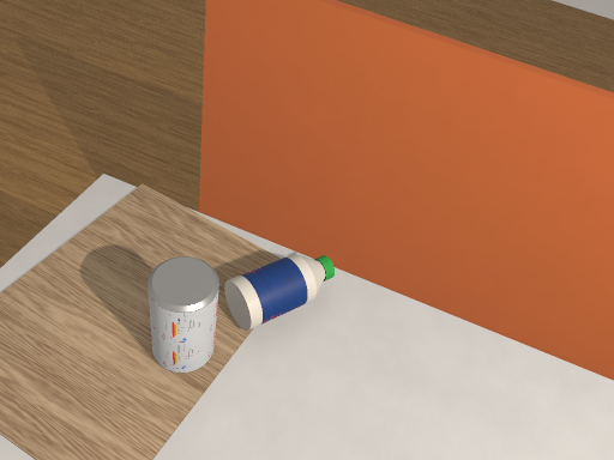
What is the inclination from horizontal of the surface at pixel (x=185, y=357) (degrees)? 90
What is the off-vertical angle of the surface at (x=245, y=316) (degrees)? 1
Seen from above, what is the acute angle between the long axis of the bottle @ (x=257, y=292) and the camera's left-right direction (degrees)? 34
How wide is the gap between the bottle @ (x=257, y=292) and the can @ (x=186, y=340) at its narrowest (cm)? 3.5
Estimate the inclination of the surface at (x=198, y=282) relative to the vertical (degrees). 90
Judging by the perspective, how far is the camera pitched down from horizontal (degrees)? 46
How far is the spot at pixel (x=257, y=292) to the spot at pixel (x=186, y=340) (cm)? 9.9
